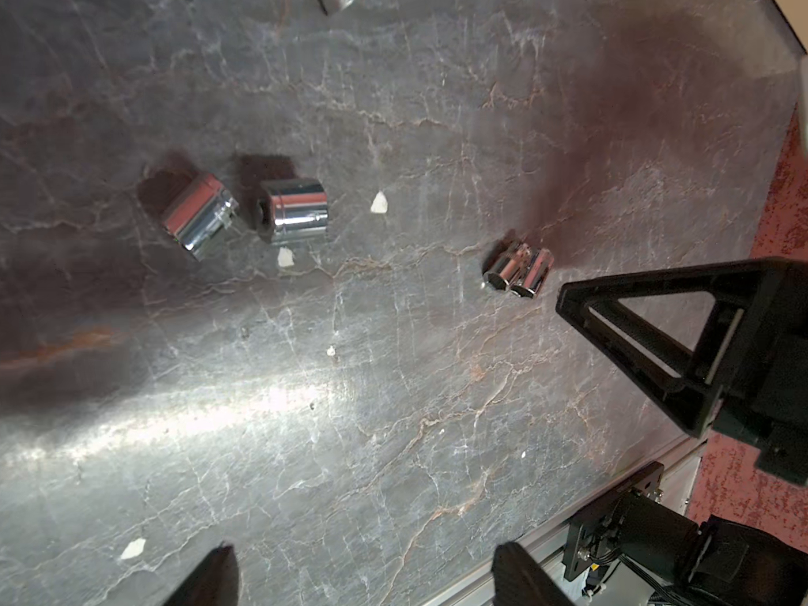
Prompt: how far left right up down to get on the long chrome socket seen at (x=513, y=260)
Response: To aim the arm at the long chrome socket seen at (x=513, y=260), jog it 8.1 cm to the right and 3.1 cm up.

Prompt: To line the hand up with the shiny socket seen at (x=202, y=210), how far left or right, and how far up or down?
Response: Centering the claw on the shiny socket seen at (x=202, y=210) means moving it 4.9 cm to the left and 6.9 cm up.

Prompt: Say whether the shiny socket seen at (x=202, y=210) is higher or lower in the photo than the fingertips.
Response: In the photo, the shiny socket seen at (x=202, y=210) appears higher than the fingertips.

